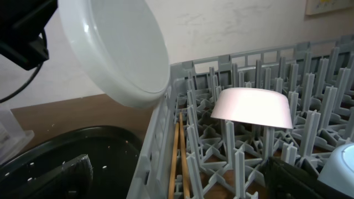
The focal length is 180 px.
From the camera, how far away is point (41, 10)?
0.544 feet

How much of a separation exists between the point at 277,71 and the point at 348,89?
139mm

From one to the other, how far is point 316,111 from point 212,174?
0.24 meters

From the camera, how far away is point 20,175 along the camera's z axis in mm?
365

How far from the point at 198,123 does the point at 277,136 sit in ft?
0.48

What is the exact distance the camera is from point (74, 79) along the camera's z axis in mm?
649

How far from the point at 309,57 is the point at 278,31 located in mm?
185

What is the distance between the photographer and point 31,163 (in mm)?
391

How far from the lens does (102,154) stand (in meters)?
0.37

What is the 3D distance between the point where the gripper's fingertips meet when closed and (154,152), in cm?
14.4

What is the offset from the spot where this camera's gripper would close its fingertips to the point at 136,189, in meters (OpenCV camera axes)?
(-0.037, 0.053, 0.079)

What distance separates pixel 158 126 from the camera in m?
0.27

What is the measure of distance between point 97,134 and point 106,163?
104 millimetres

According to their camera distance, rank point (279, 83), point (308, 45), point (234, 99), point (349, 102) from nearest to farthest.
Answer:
1. point (234, 99)
2. point (279, 83)
3. point (349, 102)
4. point (308, 45)

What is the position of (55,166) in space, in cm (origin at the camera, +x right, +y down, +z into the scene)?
(-24.8, 14.1, 36.6)

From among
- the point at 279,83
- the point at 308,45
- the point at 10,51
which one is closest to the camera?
the point at 10,51

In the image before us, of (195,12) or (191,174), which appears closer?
(191,174)

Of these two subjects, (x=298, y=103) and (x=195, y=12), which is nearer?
(x=298, y=103)

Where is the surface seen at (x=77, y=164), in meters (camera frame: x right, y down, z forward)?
(-0.046, 0.031, 0.084)

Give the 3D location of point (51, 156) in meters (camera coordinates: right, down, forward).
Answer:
(-0.278, 0.129, 0.399)

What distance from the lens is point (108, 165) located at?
13.38 inches

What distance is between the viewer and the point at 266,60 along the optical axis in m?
0.45

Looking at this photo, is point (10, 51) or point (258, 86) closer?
point (10, 51)

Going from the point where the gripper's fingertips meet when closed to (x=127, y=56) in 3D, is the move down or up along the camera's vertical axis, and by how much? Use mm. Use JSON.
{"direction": "up", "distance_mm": 92}

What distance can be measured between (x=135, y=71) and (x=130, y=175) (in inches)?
7.21

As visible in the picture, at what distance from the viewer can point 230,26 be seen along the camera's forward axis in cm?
54.9

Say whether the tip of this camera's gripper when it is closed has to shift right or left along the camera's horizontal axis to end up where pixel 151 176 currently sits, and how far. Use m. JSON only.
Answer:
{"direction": "left", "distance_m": 0.028}
